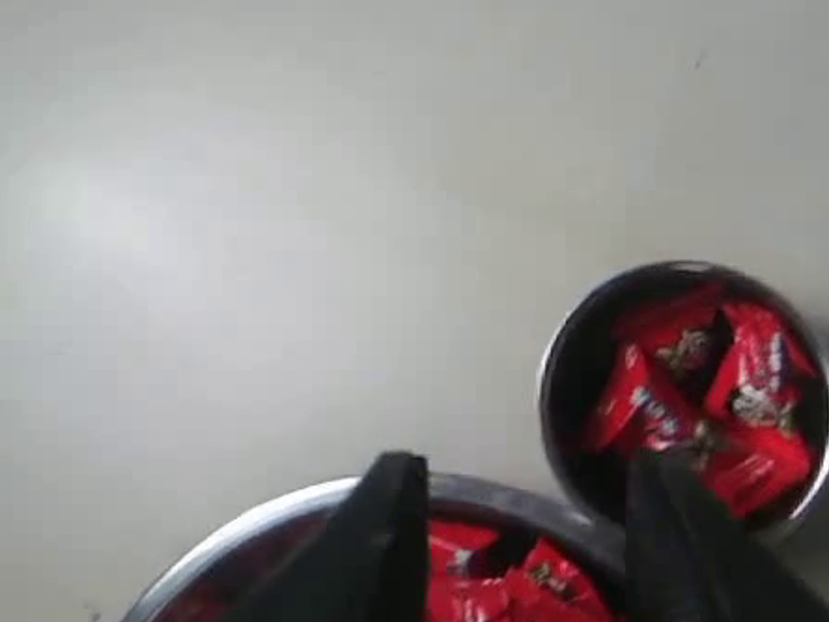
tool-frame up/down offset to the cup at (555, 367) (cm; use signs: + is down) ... 2.2
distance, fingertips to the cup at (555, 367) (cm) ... 9.1
